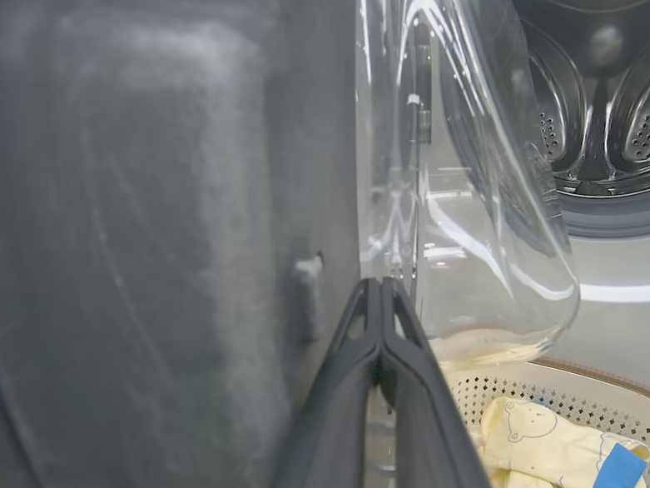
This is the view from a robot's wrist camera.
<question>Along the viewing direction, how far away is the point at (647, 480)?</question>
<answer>Roughly 428 mm</answer>
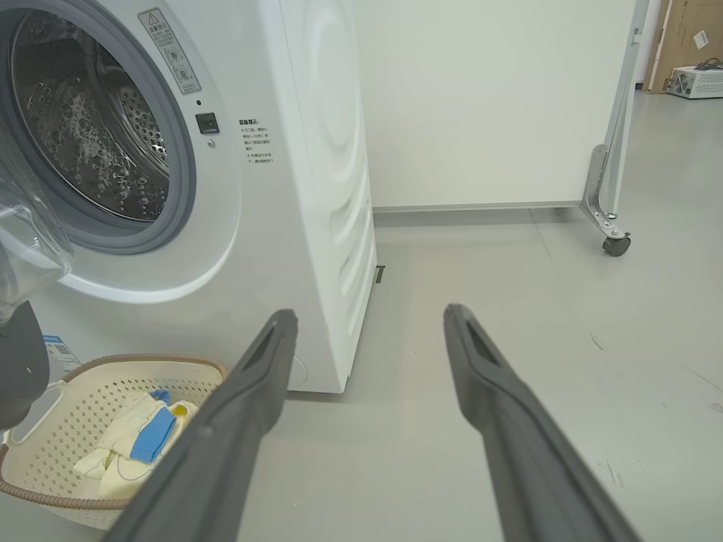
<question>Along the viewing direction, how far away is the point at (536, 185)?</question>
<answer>Roughly 1049 mm</answer>
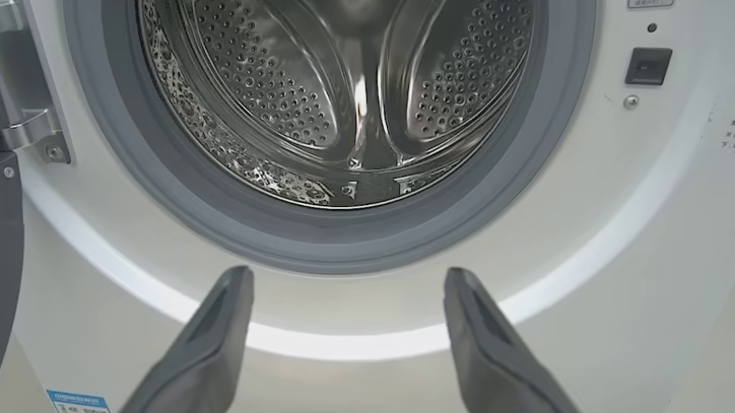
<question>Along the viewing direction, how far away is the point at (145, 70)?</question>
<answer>Roughly 343 mm</answer>
